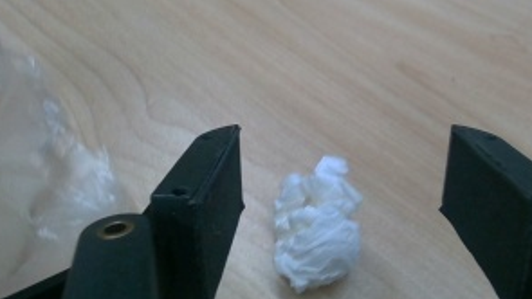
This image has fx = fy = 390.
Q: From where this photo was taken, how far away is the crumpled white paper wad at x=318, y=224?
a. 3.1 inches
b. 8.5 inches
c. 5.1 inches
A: c. 5.1 inches
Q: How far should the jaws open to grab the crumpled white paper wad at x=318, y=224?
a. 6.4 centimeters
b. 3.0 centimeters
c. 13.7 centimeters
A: b. 3.0 centimeters
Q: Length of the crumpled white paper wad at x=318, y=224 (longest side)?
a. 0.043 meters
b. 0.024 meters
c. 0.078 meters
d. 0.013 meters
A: a. 0.043 meters
